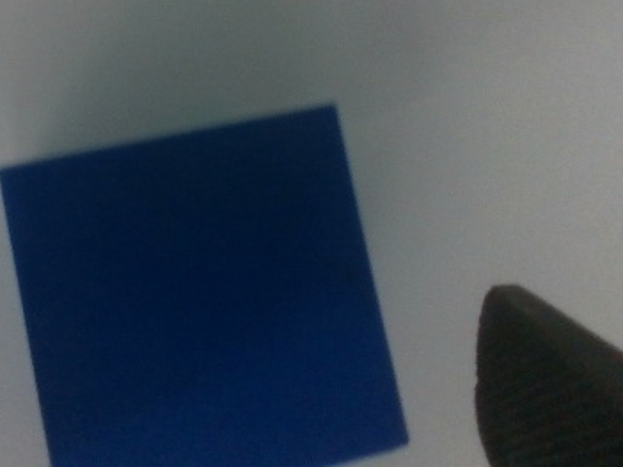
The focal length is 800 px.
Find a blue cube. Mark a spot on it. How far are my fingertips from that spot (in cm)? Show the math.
Where the fingertips would meet: pixel (238, 345), depth ≈ 11.9 cm
Blue cube: pixel (210, 352), depth ≈ 13.9 cm
Ahead = object depth - fingertip depth = 13.9 - 11.9 = 2.0 cm
Right of the fingertips ≈ -0.4 cm
Down from the fingertips ≈ 0.6 cm
Total distance = √(ahead² + right² + down²) = √(2.0² + (-0.4)² + 0.6²) = 2.1 cm
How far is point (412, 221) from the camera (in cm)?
17.1
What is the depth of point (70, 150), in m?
0.165
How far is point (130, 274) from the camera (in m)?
0.139
